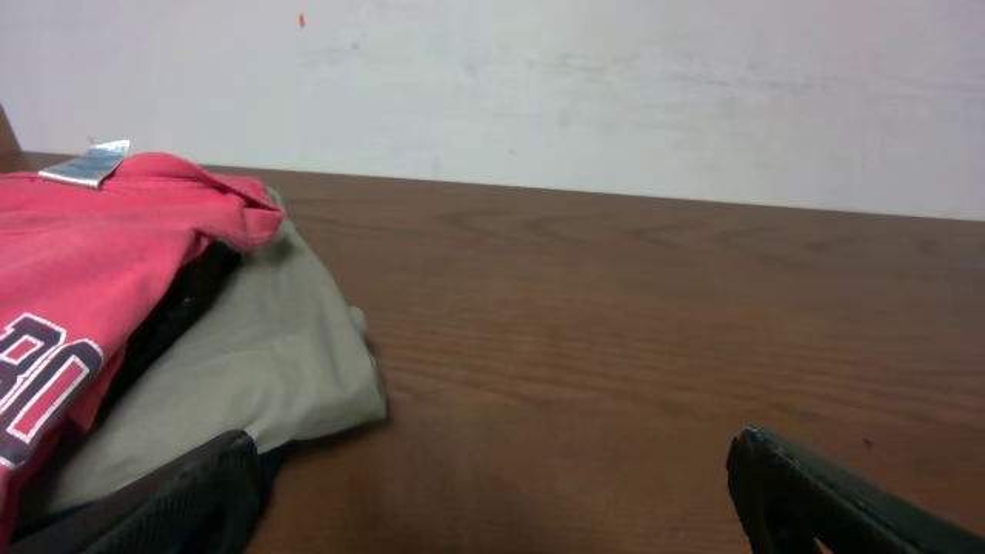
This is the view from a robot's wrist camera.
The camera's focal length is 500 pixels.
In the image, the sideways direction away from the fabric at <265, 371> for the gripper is right.
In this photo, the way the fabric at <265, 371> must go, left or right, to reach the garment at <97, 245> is left.
